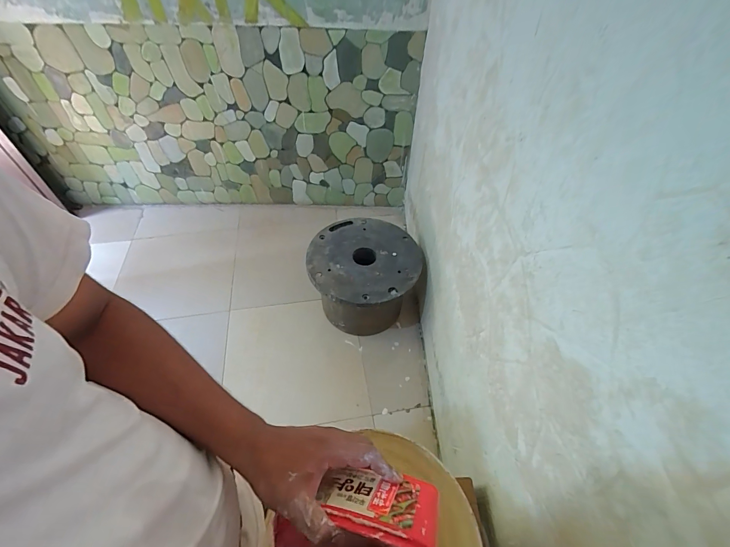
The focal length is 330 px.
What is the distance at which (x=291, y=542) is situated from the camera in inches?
13.35

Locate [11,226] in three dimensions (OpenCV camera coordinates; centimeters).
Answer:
(-24.7, -3.3, 23.1)

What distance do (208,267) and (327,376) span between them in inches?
38.53

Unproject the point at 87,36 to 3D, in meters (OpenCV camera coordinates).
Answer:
(-1.151, -0.983, 1.374)

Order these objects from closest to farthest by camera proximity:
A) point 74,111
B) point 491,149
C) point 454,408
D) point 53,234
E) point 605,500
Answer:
point 53,234, point 605,500, point 491,149, point 454,408, point 74,111

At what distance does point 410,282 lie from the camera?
1.349m

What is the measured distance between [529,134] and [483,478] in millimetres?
804

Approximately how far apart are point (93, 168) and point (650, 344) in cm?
246.1

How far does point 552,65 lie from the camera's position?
0.566 meters

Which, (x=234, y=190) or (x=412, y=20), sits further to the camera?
(x=234, y=190)

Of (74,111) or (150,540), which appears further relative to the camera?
(74,111)

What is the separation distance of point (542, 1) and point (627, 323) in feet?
1.849

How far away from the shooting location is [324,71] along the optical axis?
1547mm

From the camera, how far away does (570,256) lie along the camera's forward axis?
0.508 meters

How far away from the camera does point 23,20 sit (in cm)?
131.9

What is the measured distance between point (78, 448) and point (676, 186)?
54.6 cm

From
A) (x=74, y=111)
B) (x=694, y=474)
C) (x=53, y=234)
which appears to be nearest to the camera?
(x=53, y=234)

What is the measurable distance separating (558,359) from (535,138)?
1.276ft

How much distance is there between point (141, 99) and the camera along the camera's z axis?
1591mm

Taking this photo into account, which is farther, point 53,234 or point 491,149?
point 491,149

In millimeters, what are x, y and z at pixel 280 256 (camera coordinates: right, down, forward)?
(-506, -104, 1985)

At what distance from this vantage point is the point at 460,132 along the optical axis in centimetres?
102.4

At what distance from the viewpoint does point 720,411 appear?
291 mm
